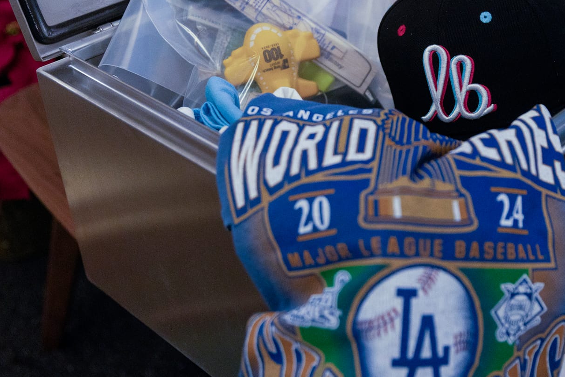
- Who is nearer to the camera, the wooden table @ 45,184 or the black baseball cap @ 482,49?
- The black baseball cap, it seems.
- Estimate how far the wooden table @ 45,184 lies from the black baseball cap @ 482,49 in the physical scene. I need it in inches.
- 23.3 in or so.
